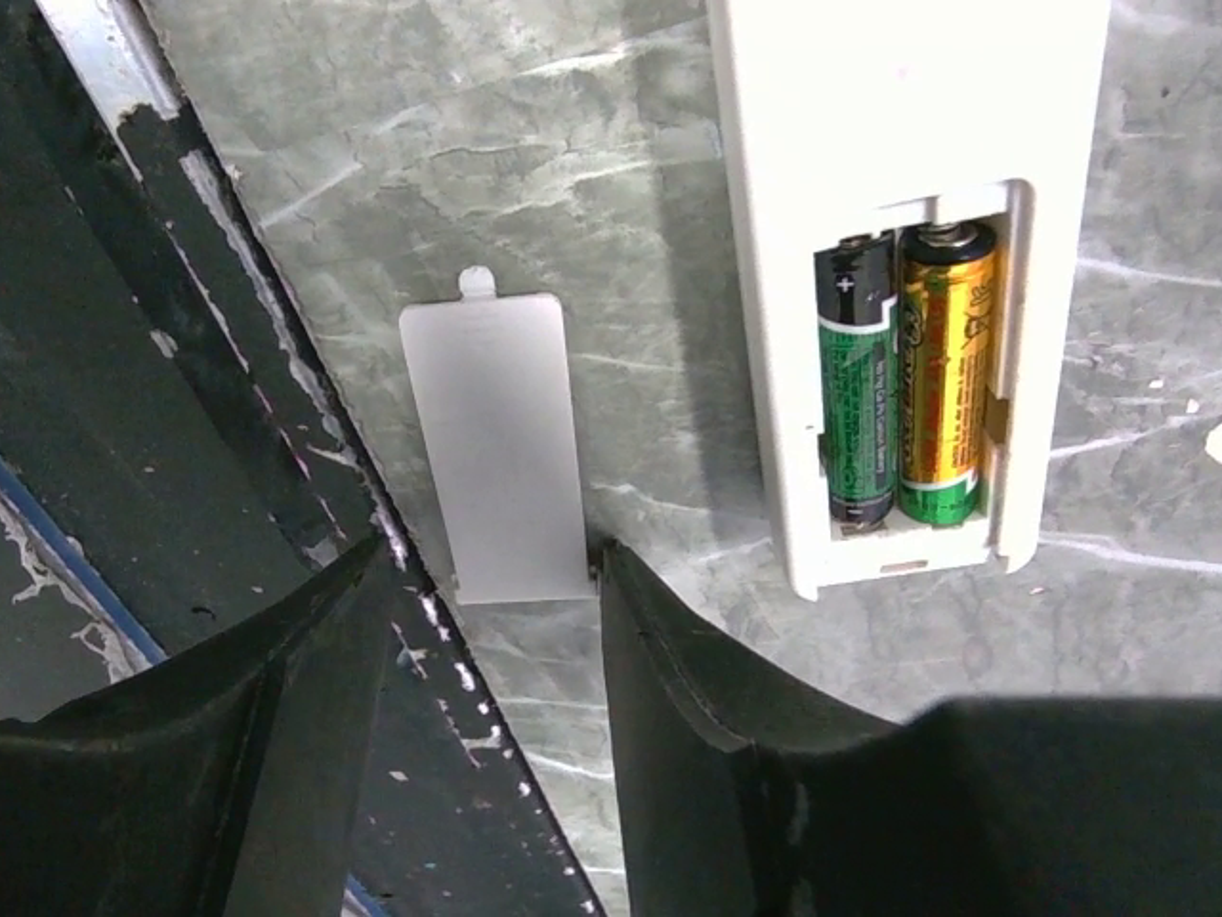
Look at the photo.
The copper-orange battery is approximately 10 mm in width.
